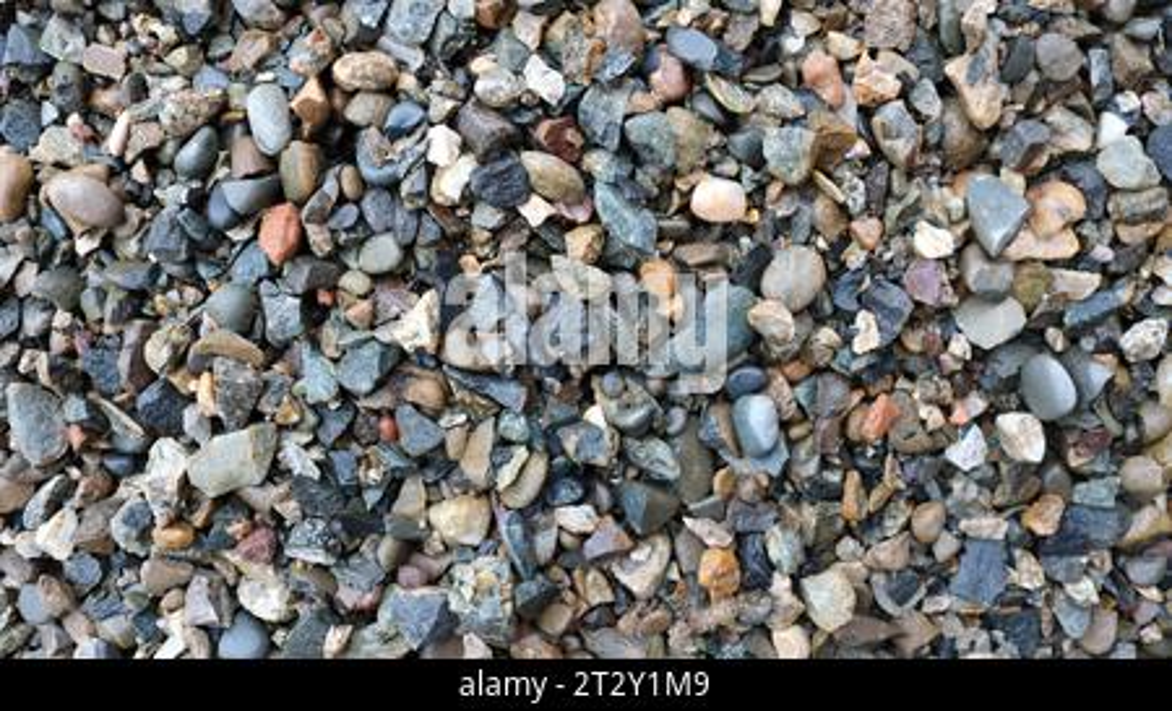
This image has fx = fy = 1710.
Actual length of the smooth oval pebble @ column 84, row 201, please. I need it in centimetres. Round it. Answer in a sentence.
The real-world length of the smooth oval pebble @ column 84, row 201 comes to approximately 2 centimetres.
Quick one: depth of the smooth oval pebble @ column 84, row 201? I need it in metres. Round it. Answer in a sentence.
The smooth oval pebble @ column 84, row 201 has a depth from the camera of 0.46 metres.
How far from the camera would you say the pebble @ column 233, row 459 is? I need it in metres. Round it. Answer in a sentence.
The z-distance from the camera to the pebble @ column 233, row 459 is 0.45 metres.
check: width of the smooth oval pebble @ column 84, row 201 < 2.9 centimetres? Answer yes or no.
Yes.
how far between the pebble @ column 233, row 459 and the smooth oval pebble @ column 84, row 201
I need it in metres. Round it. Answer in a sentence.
The Euclidean distance from the pebble @ column 233, row 459 to the smooth oval pebble @ column 84, row 201 measures 0.08 metres.
